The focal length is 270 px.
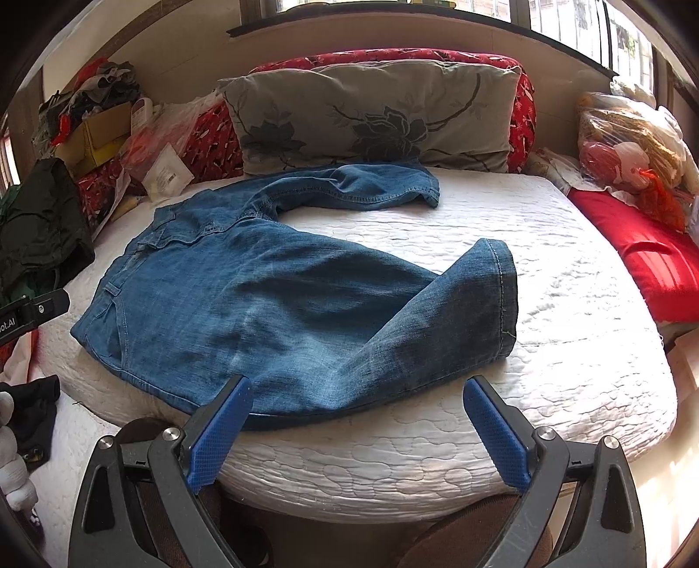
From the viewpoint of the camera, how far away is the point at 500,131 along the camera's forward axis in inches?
17.48

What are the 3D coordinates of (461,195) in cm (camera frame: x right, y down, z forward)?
(18.0, -17.9, 41.3)

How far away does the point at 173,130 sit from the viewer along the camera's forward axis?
55.8 centimetres

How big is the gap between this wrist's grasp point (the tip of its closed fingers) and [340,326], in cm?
11.3

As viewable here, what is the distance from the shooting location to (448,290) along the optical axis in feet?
0.58

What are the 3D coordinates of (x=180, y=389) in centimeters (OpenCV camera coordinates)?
(-17.2, 8.8, 21.0)

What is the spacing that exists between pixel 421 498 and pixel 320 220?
1.133 feet

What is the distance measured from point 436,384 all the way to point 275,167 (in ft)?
1.86

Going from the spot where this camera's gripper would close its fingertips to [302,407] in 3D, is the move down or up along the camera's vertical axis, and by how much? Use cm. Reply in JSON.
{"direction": "down", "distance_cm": 4.3}

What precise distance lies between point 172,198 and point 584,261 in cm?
90.7

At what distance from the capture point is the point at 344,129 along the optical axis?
48.5 centimetres

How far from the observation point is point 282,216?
36.9cm

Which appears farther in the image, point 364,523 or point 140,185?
point 140,185

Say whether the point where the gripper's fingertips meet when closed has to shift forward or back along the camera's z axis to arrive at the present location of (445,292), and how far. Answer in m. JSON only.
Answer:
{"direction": "forward", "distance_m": 0.049}

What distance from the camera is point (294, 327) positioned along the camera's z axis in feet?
0.80

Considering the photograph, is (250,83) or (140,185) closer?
(250,83)

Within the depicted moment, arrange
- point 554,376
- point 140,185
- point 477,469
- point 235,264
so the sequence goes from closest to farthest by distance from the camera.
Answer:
point 477,469 → point 554,376 → point 235,264 → point 140,185

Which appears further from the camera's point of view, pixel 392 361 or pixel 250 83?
pixel 250 83

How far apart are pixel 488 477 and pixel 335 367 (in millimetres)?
162

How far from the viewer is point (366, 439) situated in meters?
0.19

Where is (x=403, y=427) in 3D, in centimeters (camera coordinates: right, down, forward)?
(3.6, 10.0, 19.2)

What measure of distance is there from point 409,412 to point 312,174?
40.0cm

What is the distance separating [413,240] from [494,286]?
166 mm

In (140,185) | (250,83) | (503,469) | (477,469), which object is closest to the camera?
(503,469)

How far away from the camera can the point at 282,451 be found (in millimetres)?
190

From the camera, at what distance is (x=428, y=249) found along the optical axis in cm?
31.3

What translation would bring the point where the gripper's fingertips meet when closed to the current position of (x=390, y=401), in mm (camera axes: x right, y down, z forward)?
(26, 45, 74)
